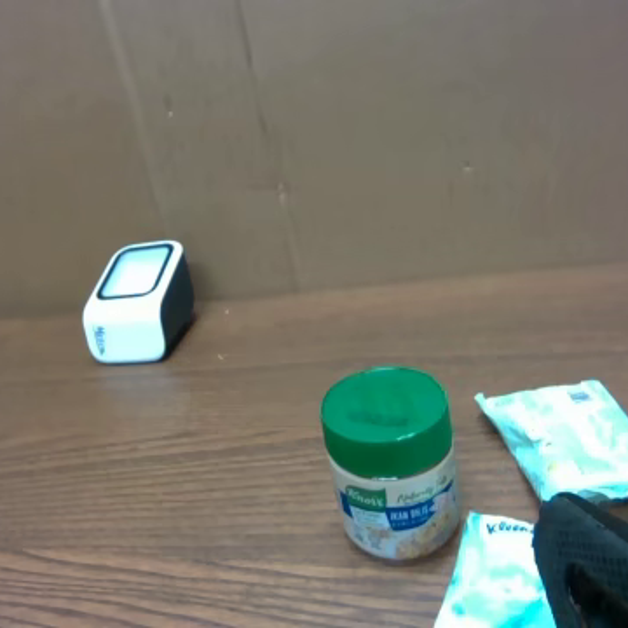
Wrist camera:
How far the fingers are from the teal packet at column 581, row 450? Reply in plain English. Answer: About 27.6 cm straight-line.
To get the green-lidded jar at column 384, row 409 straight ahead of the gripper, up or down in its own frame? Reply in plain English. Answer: Shift down.
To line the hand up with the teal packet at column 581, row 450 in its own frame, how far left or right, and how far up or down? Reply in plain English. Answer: Shift 17.0 cm to the right and 12.6 cm down.
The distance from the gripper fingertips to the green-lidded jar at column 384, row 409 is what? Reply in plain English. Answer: Estimated at 19.9 cm.
